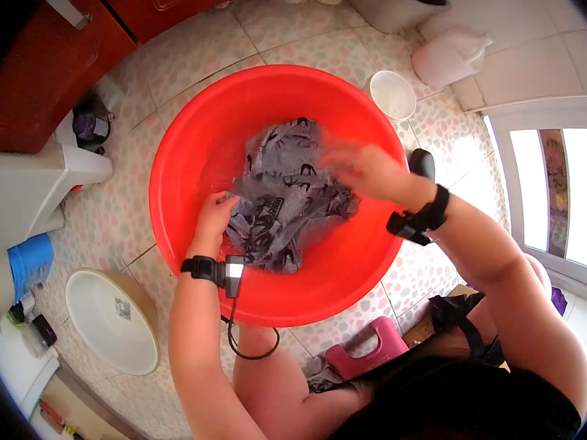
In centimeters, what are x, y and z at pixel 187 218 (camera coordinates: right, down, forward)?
(-20.6, -0.3, 40.3)

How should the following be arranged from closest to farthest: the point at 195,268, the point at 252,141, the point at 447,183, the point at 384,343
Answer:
the point at 195,268
the point at 252,141
the point at 384,343
the point at 447,183

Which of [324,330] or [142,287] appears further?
[324,330]

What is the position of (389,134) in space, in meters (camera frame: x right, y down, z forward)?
(0.179, -0.163, 0.376)

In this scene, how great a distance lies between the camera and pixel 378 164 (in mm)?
264

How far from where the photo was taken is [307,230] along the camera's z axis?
1.636 ft

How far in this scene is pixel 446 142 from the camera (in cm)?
58.8

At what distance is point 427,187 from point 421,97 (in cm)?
52.2

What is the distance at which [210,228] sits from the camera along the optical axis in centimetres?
34.9

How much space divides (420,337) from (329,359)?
0.318 metres

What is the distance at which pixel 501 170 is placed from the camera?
648mm

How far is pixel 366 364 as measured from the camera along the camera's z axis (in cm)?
51.9

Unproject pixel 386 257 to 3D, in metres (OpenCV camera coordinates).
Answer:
(0.182, 0.075, 0.411)

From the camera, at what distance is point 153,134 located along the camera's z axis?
459 millimetres

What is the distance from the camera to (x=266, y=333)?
39.7 centimetres

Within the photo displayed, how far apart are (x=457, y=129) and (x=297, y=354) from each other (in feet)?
3.063

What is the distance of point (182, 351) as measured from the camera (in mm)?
229

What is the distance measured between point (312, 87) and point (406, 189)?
0.248 meters

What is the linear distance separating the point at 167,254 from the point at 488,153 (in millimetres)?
1105

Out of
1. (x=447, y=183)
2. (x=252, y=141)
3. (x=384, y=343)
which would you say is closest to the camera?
(x=252, y=141)

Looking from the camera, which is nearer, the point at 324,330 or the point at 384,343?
the point at 384,343

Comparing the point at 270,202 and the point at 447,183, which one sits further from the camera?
the point at 447,183

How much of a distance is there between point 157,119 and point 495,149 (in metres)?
1.219
